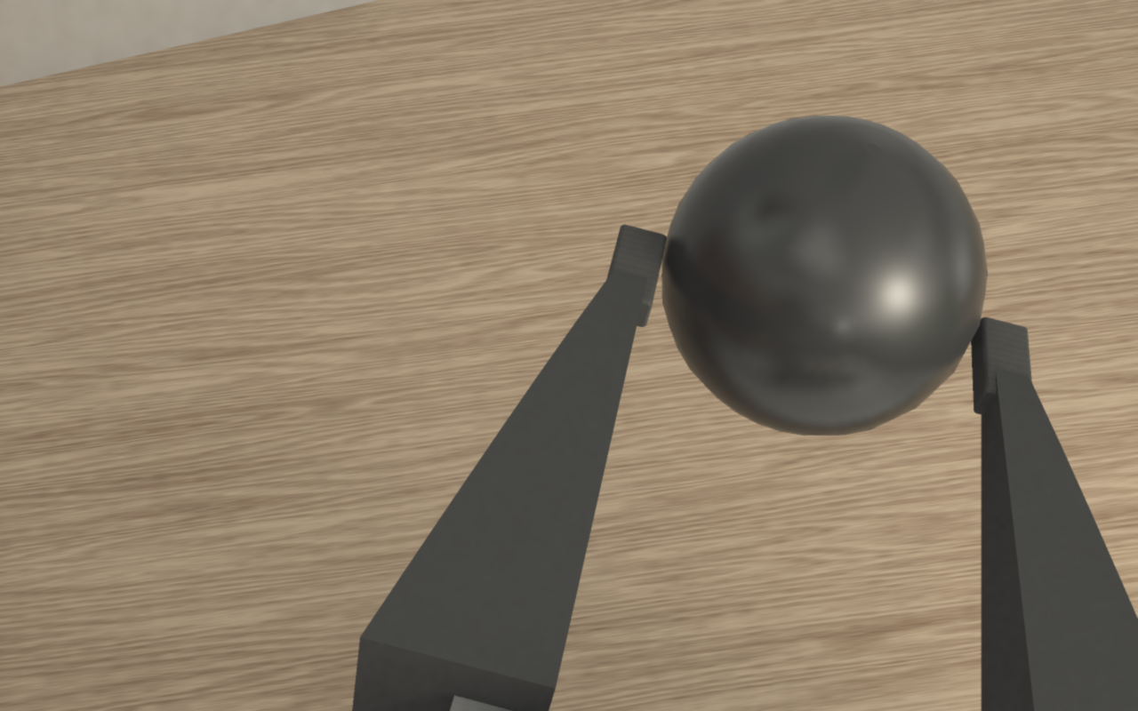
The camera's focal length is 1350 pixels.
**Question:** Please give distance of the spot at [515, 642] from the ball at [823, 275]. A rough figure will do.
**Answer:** Approx. 0.1 m.

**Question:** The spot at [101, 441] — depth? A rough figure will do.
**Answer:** Approx. 2.0 m.

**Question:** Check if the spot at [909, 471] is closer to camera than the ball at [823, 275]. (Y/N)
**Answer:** N.

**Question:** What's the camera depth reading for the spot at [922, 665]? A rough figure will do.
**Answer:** Approx. 1.6 m.

